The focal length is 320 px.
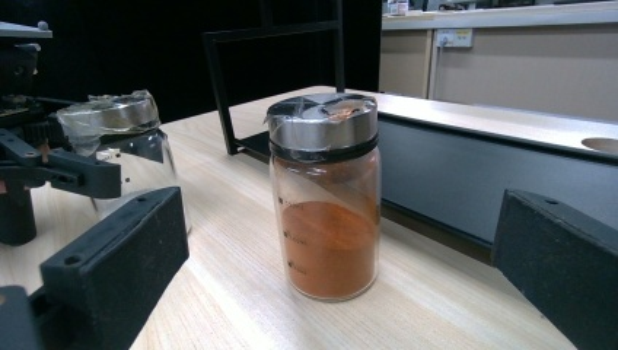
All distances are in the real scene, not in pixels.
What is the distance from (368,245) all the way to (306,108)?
85 millimetres

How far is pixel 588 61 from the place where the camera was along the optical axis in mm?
1236

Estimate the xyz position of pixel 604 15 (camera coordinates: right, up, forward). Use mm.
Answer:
(1082, 584, 1158)

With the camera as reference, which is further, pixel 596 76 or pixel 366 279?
pixel 596 76

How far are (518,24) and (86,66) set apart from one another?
1706mm

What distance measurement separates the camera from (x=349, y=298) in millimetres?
190

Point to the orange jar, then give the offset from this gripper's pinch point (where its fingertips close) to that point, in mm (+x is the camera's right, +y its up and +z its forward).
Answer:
(325, 197), offset (0, -5, 50)

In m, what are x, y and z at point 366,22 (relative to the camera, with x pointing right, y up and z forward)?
(0.217, 0.566, 1.171)

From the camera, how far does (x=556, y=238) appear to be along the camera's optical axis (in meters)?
0.072

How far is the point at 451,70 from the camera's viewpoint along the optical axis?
1.622m

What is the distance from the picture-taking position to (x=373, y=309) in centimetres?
18.3

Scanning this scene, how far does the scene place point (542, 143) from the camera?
334 mm

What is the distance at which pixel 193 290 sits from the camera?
208 mm

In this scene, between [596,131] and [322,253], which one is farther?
[596,131]

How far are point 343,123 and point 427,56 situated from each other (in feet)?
5.707

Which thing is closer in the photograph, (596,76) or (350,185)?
(350,185)

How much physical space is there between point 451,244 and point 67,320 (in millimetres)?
226

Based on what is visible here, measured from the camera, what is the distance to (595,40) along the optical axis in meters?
1.201
